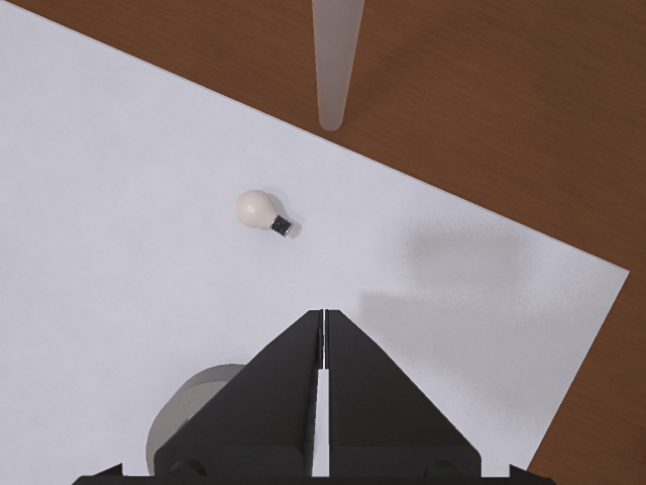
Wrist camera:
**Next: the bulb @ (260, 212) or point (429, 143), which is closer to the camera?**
bulb @ (260, 212)

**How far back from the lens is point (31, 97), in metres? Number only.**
0.207

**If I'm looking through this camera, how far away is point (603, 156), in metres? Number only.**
1.112

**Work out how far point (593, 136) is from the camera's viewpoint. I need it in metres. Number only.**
1.106

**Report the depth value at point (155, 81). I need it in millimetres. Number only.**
205

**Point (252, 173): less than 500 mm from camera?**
Yep.

